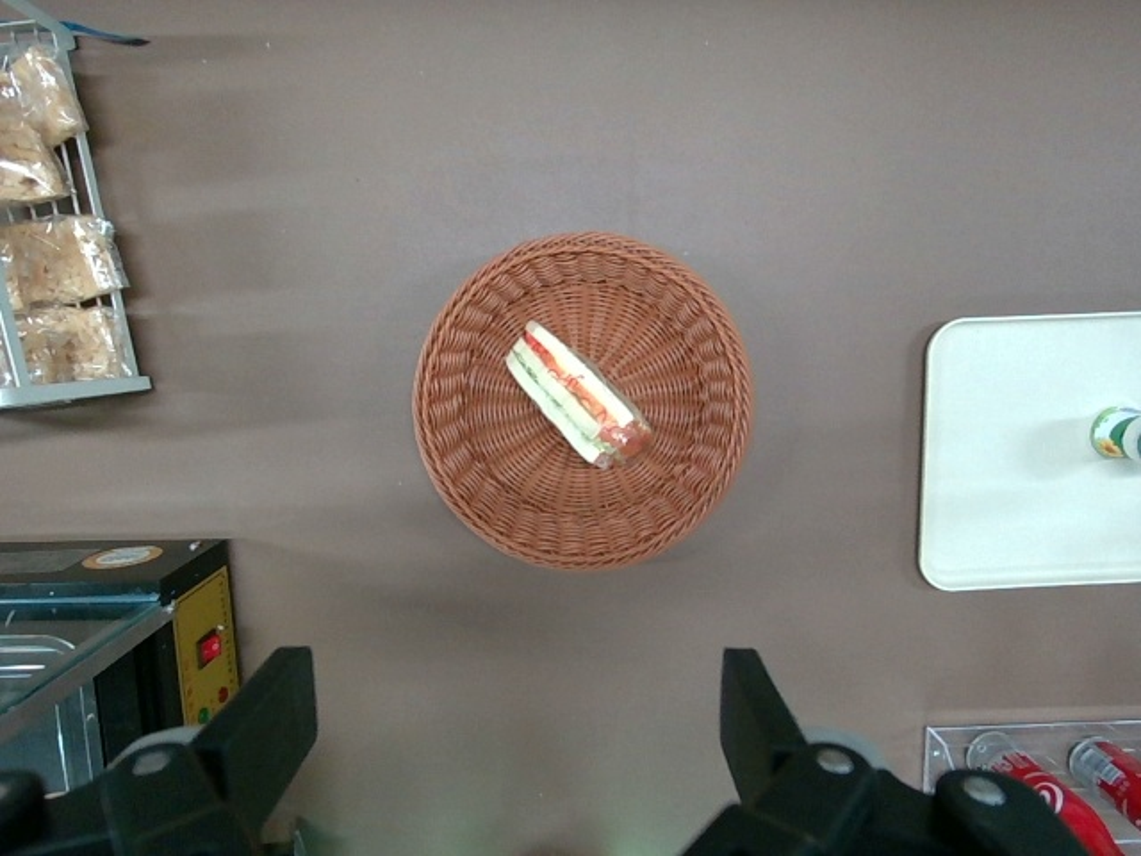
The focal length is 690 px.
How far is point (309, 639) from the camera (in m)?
0.682
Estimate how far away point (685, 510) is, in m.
0.589
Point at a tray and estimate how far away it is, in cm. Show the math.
Pixel: (1017, 448)
Edges: (1029, 316), (1029, 585)
Span in pixels = 585 − 316 = 269 px
True span ≈ 25.4 cm
Depth = focal length × true span / span in pixels = 690 × 25.4 / 269 = 65.2 cm
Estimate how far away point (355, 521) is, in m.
0.637
